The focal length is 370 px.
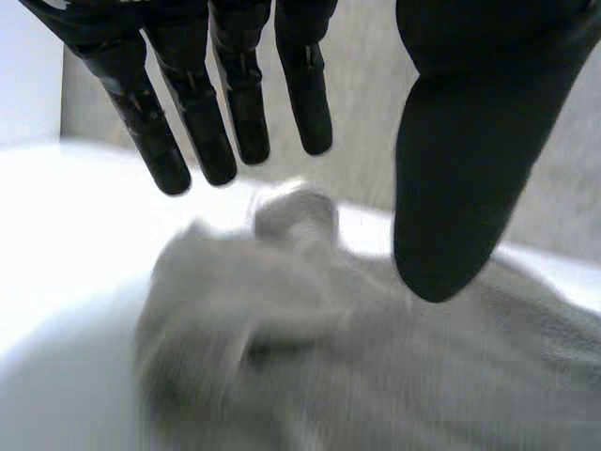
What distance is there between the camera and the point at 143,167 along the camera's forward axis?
1.913ft

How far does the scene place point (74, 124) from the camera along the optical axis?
64.0 cm

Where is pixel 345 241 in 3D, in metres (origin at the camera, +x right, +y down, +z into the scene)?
(0.060, 0.017, 0.507)

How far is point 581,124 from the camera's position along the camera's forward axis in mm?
666

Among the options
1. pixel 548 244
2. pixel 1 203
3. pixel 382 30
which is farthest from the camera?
pixel 548 244

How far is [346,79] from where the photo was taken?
0.630 m

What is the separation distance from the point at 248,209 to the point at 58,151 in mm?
306

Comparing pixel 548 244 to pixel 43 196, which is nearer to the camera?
pixel 43 196

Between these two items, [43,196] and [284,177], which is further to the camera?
[284,177]

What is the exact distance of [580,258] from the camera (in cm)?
75.7

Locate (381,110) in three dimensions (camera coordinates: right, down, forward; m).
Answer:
(0.142, -0.209, 0.649)

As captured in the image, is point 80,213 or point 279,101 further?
point 279,101

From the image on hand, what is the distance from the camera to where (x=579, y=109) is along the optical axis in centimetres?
65.7

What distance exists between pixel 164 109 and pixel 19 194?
0.305m

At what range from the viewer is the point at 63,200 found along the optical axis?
408 mm

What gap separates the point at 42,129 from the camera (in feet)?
1.920

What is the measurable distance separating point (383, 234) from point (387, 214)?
131 mm

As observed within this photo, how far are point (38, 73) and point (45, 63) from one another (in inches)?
0.90

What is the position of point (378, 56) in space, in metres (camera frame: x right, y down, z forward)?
(0.131, -0.290, 0.620)

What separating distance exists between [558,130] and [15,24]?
87.6 centimetres

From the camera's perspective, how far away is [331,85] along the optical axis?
0.632 meters

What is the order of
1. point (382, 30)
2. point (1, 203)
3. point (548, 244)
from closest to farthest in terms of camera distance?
point (1, 203), point (382, 30), point (548, 244)

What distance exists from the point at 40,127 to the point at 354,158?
521 mm
